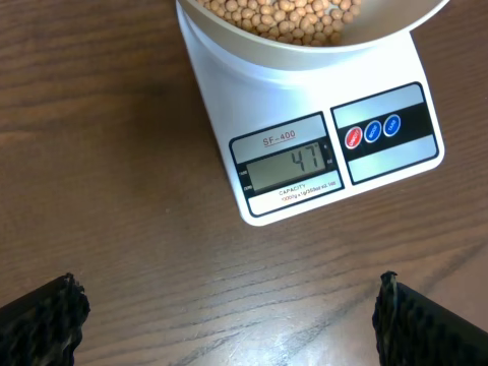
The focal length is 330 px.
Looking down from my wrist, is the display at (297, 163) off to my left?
no

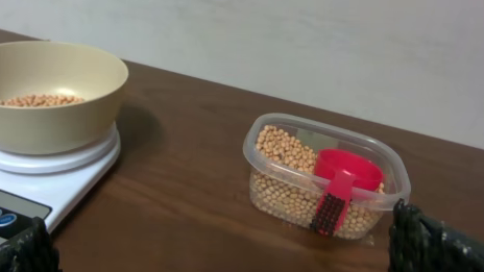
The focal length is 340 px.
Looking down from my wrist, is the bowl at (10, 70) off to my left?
yes

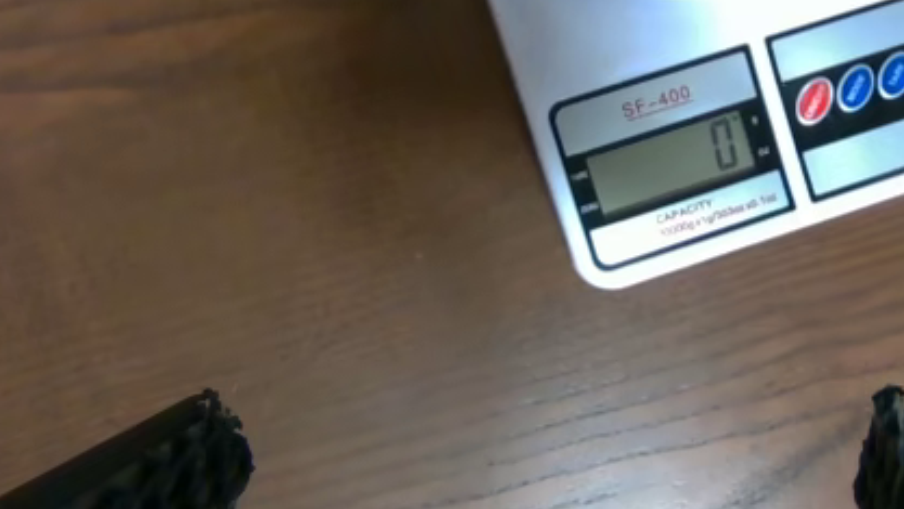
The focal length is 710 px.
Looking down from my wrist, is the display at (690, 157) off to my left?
no

